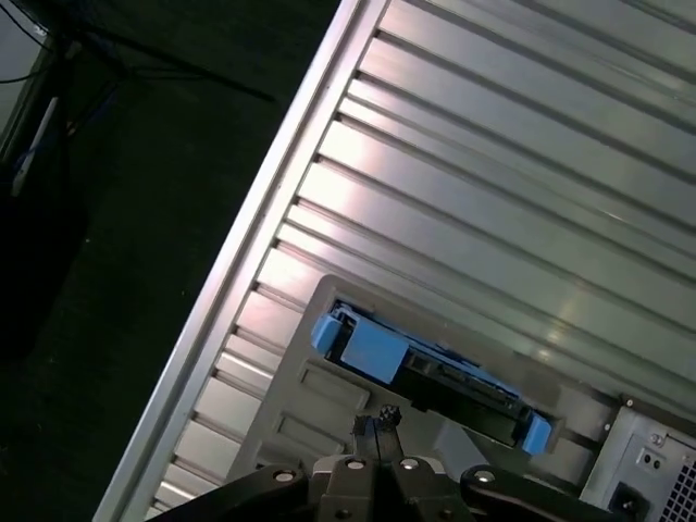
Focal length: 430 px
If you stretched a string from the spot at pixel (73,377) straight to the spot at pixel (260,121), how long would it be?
~857 mm
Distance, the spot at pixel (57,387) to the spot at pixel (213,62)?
My estimate is 983 mm.
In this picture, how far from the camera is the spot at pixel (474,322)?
About 357 mm from the camera.
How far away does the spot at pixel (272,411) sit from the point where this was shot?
Looks like 346 mm.
